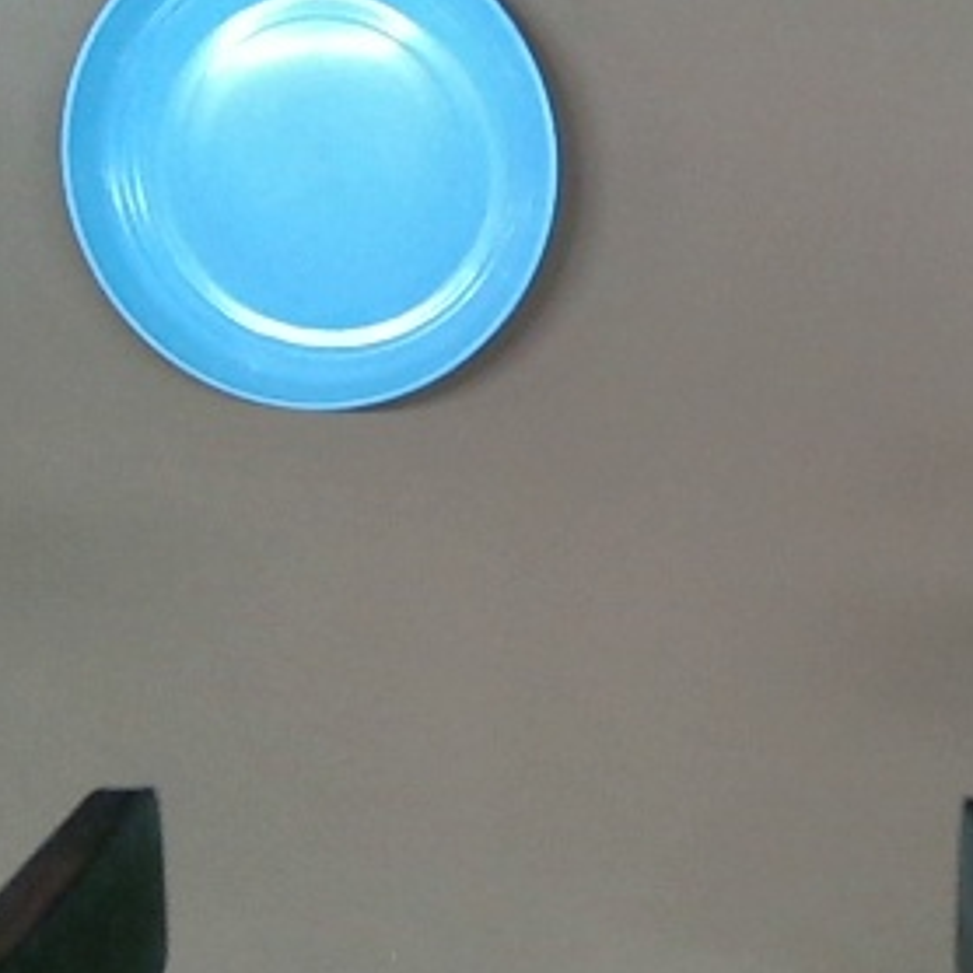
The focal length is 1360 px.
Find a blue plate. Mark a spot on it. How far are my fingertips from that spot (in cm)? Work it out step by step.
Where the fingertips would meet: pixel (574, 831), depth ~ 16.4 cm
Blue plate: pixel (309, 113), depth ~ 54.6 cm
Forward = object depth - fingertip depth = 54.6 - 16.4 = 38.2 cm
Right of the fingertips ~ -13.2 cm
Down from the fingertips ~ -15.0 cm
Total distance = sqrt(forward**2 + right**2 + down**2) = sqrt(38.2**2 + (-13.2)**2 + (-15.0)**2) = 43.1 cm
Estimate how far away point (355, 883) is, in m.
0.603
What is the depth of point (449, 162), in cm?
54.5
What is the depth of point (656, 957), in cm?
60.3
